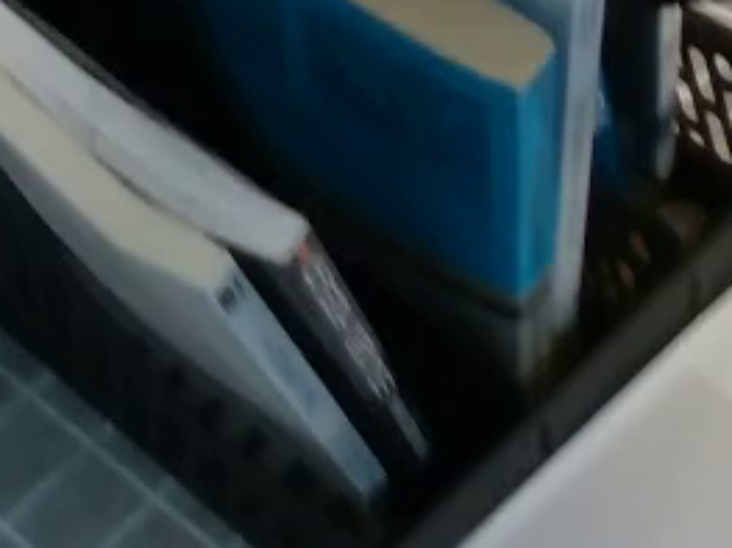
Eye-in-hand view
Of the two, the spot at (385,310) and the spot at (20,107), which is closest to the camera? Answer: The spot at (20,107) is in front.
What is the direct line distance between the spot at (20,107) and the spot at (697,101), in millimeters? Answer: approx 302 mm
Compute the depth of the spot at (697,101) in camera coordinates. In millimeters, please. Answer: It's 688 mm away.
